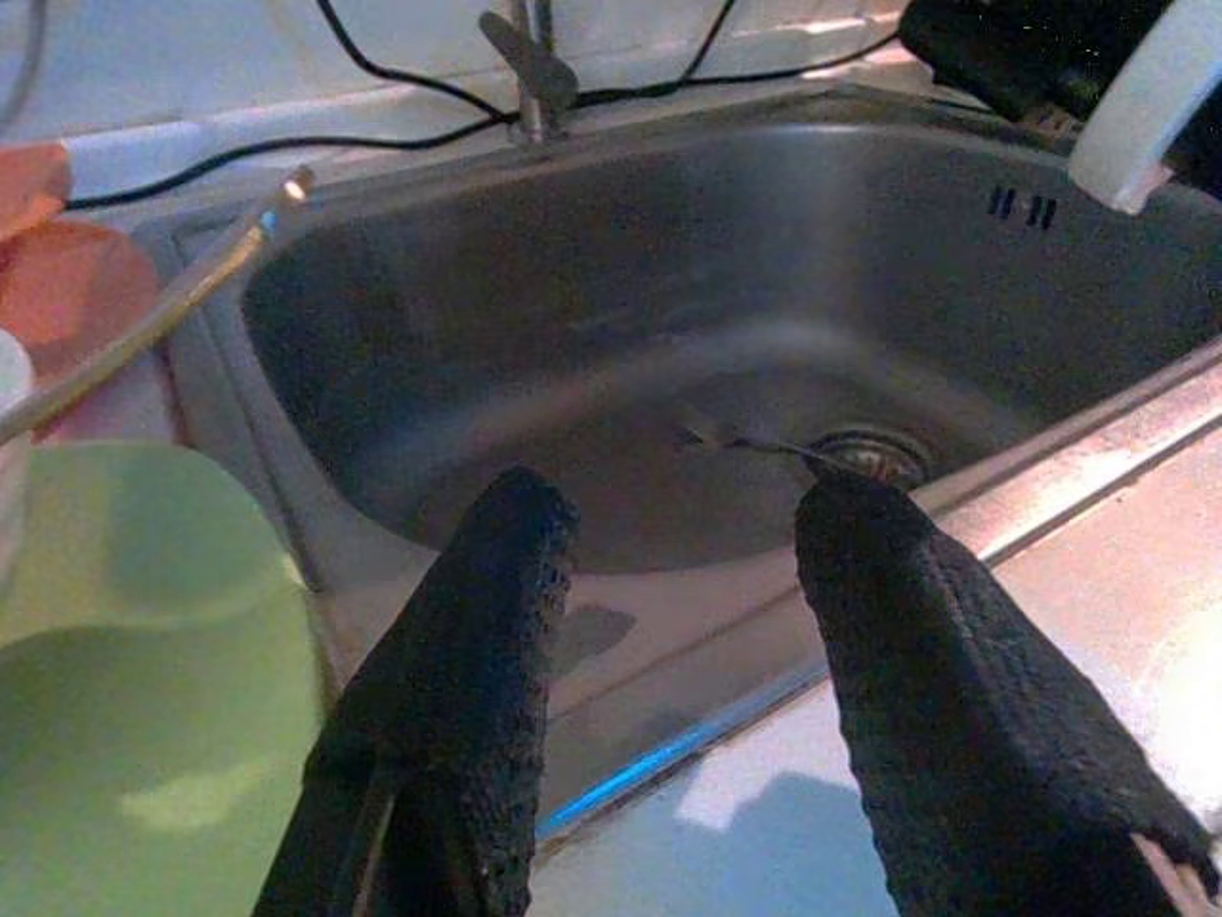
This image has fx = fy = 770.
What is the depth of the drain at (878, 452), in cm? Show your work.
Real size ≈ 7.5 cm
Edge pixels: (829, 434), (931, 473)
Size in the image = √((931 − 829)² + (473 − 434)²) = 109 px
Distance = focal length × real size ÷ size in the image = 770 × 7.5 ÷ 109 = 53.0 cm
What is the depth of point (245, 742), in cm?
14.6
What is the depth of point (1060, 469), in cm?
21.1
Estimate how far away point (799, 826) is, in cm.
14.0
